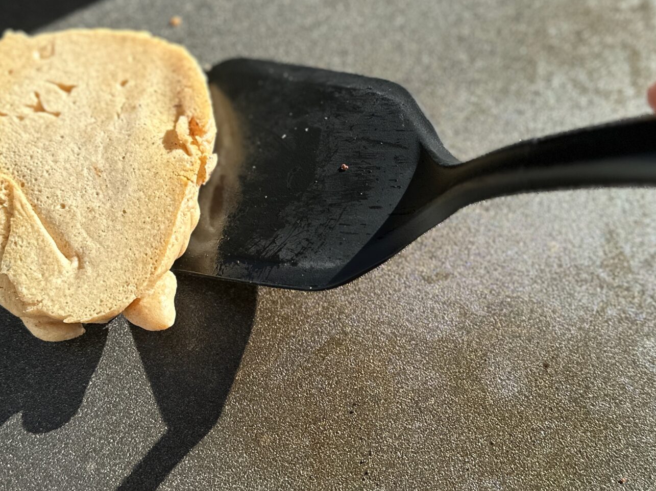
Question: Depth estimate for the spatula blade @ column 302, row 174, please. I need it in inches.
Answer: 17.2

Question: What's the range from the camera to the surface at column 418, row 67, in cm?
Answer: 48.9

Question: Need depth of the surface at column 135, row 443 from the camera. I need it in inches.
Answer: 16.6

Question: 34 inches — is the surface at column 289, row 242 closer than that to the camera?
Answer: Yep.

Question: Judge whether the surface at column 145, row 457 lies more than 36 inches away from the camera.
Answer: Nope.

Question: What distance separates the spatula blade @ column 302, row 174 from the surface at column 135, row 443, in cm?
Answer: 10.4

